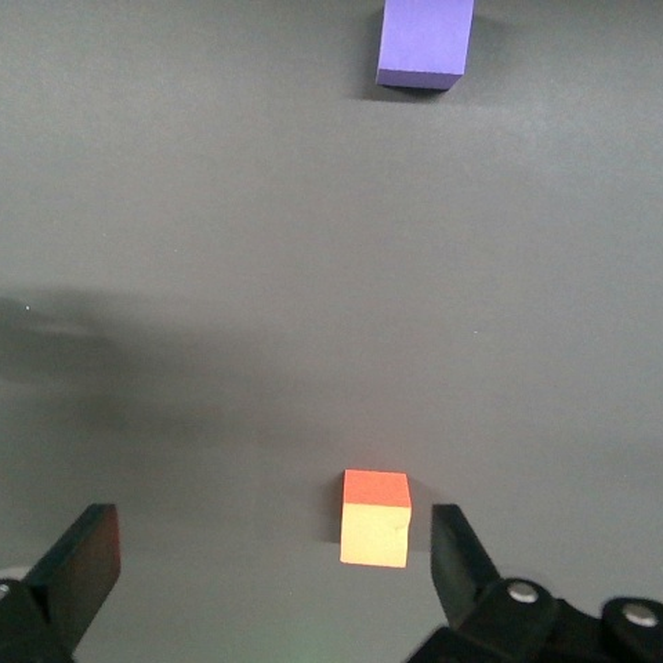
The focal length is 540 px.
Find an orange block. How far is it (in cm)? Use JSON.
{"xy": [376, 517], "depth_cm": 46.3}
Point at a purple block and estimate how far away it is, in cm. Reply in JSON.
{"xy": [424, 42], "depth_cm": 37.3}
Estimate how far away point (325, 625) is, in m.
0.576
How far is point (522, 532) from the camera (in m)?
0.523
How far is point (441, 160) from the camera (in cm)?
44.7
